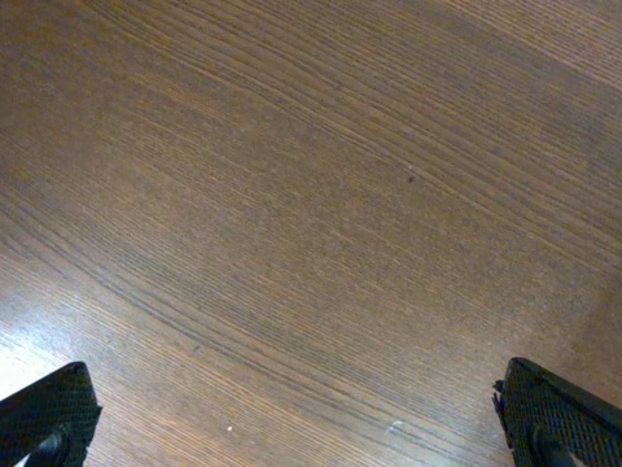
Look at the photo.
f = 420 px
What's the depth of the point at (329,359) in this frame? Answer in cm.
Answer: approximately 28.1 centimetres
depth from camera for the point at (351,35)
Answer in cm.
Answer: approximately 27.4 centimetres
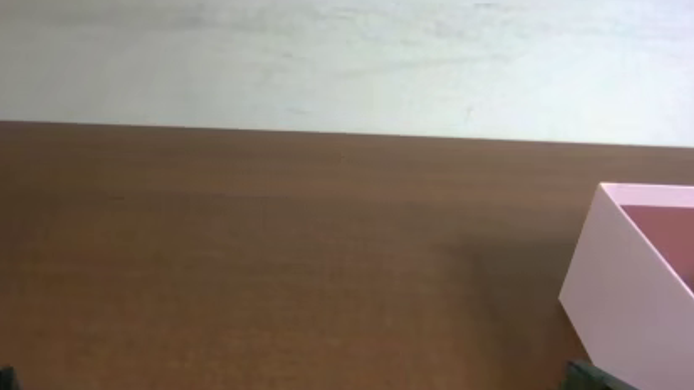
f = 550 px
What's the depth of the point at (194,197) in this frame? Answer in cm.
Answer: approximately 49.2 centimetres
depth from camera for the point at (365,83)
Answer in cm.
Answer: approximately 61.0 centimetres
